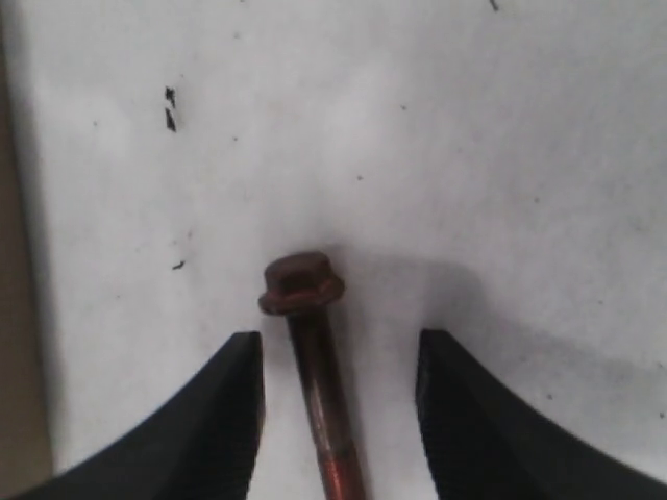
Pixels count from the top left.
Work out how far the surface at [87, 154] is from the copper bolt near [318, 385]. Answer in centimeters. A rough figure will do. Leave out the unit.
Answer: 10
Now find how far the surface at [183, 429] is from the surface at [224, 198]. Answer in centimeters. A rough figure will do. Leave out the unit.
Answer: 8
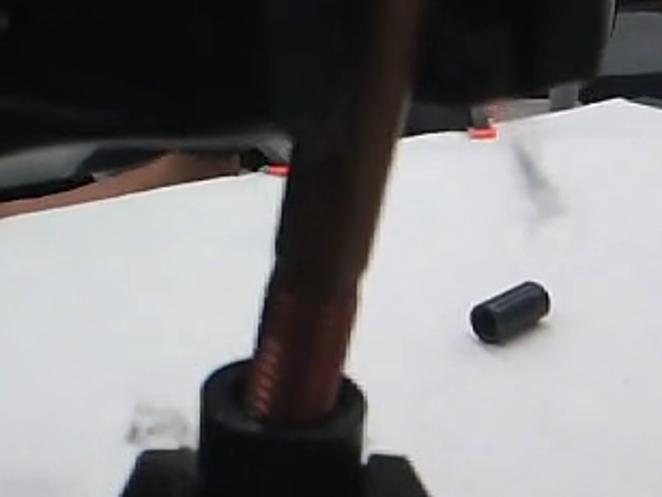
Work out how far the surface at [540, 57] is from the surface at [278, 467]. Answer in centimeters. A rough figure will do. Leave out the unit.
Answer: 4
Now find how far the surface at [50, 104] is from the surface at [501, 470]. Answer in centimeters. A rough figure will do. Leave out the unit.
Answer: 29
